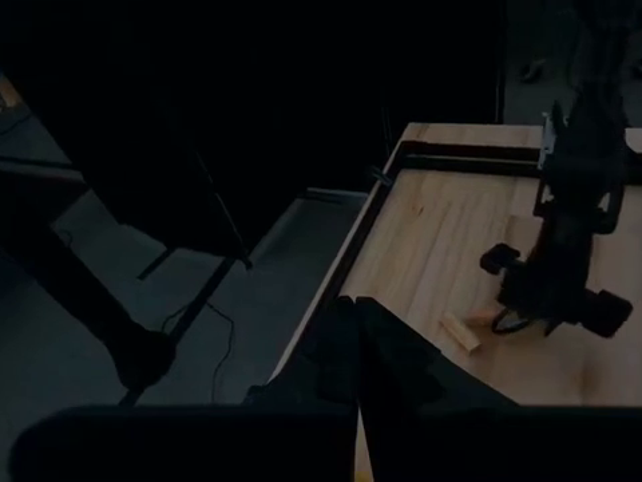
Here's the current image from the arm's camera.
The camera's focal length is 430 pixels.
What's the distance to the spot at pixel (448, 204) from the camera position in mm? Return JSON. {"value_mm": 880}
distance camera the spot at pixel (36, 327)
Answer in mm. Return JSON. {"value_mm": 2211}
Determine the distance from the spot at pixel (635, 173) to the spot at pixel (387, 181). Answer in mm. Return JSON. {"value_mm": 463}
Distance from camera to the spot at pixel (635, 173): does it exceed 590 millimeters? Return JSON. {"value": true}
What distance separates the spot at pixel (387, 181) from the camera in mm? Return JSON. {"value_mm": 947}
